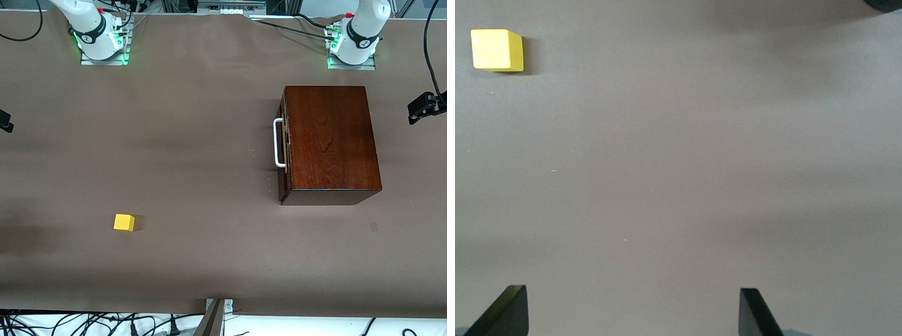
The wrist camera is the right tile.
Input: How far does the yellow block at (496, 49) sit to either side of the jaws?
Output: Left 20.0 centimeters.
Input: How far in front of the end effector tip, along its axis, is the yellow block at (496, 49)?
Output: ~32.8 centimeters.
